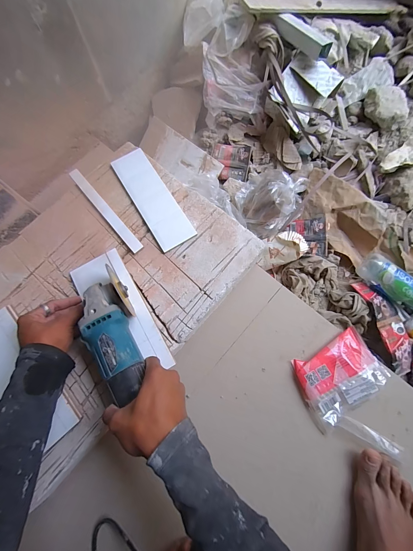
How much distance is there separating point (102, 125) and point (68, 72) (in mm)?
134

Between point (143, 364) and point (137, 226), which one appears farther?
point (137, 226)

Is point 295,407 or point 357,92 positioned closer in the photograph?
point 295,407

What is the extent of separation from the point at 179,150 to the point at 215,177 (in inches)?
5.00

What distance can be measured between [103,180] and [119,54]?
285mm

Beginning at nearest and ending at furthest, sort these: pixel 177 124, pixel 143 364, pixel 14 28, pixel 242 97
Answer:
pixel 143 364 < pixel 14 28 < pixel 242 97 < pixel 177 124

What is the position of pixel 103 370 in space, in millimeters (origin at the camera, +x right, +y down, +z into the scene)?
(-145, 133, 344)

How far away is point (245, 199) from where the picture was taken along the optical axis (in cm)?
61.5

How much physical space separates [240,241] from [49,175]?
495 millimetres

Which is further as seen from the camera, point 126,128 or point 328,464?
point 126,128

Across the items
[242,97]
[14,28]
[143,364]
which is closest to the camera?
[143,364]

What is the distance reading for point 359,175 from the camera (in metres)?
0.591

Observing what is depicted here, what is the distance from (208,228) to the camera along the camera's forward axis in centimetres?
48.9

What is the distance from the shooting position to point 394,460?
1.356 feet

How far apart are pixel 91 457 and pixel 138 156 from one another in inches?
23.64

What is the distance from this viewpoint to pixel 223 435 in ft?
1.470

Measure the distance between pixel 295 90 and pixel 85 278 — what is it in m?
0.620

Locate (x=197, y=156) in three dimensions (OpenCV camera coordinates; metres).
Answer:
(-0.023, -0.311, 0.642)

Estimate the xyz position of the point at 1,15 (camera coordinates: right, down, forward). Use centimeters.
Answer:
(-31.5, -40.1, 37.9)

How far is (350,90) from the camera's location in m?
0.596

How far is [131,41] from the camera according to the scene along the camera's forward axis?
1.791 ft

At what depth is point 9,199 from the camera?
0.506 m

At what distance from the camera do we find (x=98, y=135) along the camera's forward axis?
634 millimetres
